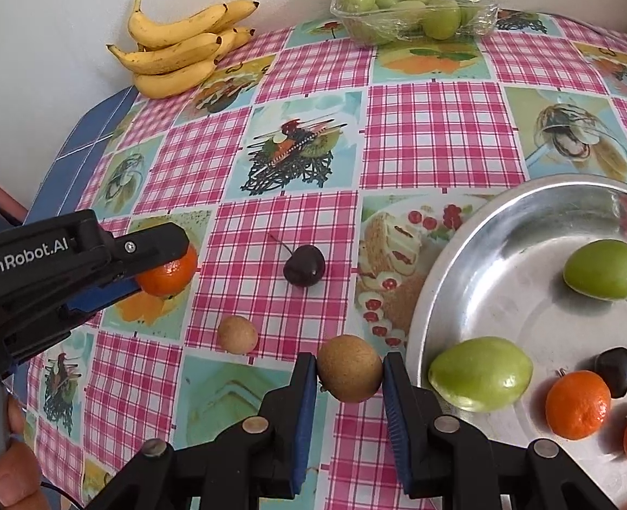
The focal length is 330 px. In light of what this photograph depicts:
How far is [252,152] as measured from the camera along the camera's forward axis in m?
0.30

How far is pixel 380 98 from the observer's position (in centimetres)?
27.5

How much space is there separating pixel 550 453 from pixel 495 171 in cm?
20.4

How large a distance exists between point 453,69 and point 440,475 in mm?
325

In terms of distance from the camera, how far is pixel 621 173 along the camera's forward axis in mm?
172

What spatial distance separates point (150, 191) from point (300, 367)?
1.007 ft

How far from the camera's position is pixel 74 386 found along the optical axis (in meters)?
0.26

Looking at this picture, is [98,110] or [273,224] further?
[98,110]

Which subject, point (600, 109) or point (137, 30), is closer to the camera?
point (600, 109)

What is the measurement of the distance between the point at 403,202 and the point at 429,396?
6.17 inches

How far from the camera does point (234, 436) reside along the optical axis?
7.2 centimetres

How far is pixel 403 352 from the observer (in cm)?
18.1

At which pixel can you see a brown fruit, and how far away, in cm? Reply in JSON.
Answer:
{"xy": [350, 374], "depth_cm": 10.8}

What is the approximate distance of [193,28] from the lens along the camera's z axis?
359mm

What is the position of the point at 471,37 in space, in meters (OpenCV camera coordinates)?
(0.164, -0.244, 0.278)

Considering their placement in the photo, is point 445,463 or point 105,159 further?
point 105,159

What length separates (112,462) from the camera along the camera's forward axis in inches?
8.23

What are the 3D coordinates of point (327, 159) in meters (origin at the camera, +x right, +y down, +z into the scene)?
(0.011, -0.078, 0.264)
